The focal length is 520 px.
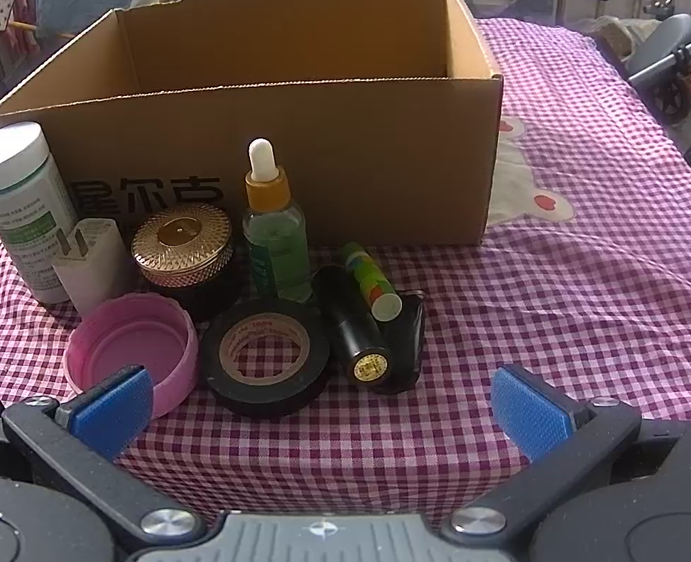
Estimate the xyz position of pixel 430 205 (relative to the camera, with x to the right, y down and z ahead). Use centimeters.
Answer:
(4.6, -4.0, 28.5)

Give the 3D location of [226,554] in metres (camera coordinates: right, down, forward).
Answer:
(-0.013, 0.030, 0.052)

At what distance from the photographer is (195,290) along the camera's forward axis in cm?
25.7

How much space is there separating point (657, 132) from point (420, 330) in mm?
302

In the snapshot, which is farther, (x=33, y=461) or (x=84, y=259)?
(x=84, y=259)

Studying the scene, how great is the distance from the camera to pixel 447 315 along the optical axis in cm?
26.5

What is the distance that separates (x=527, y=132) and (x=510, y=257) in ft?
0.498

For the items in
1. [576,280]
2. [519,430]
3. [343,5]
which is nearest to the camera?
[519,430]

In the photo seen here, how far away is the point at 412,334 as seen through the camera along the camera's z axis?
0.244 meters

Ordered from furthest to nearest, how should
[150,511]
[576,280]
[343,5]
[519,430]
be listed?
[343,5], [576,280], [519,430], [150,511]

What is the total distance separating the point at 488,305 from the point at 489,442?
0.079m

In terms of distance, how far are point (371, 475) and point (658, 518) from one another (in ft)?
0.556

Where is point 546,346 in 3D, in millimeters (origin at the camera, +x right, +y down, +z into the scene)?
(99, 33, 249)

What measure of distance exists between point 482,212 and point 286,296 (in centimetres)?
11.6

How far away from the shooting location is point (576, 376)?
0.234 m

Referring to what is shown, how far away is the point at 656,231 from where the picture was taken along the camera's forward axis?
11.83 inches

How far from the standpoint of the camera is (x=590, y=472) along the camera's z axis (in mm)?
69

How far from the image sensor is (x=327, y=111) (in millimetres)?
246

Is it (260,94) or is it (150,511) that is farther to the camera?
(260,94)

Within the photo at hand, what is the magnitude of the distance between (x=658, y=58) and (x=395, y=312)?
3.207 ft

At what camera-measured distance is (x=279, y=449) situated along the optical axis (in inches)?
8.63

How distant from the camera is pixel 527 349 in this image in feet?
0.815

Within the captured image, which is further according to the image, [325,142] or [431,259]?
[431,259]
